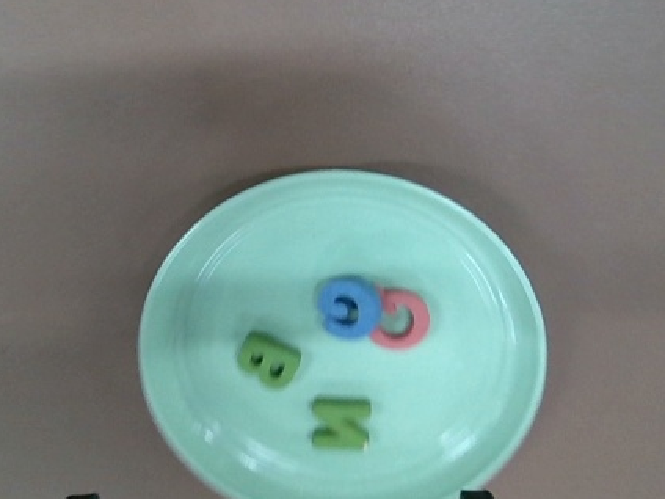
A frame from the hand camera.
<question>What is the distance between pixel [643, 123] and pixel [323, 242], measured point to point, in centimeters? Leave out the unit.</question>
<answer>15.5</answer>
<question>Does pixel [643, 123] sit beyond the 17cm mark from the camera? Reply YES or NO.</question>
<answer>YES.</answer>
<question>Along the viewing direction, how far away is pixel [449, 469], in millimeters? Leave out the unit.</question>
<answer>320</answer>
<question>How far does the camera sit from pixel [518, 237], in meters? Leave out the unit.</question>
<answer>0.296</answer>
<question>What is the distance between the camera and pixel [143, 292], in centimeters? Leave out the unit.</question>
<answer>31.5</answer>
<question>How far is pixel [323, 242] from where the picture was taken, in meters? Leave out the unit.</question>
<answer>0.298</answer>
